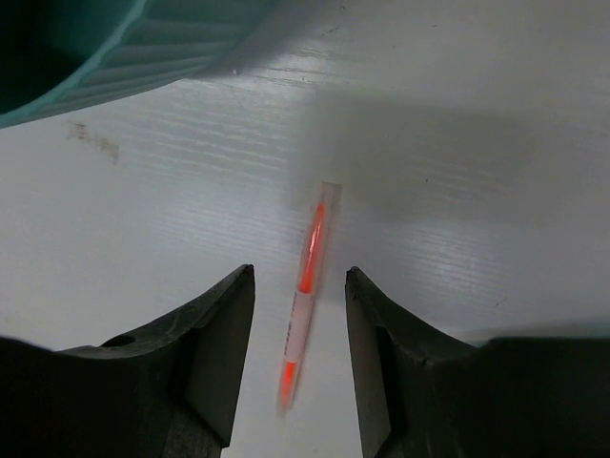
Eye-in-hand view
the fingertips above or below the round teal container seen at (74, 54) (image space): Below
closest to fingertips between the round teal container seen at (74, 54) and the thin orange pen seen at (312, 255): The thin orange pen
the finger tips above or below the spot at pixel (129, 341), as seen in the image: Above
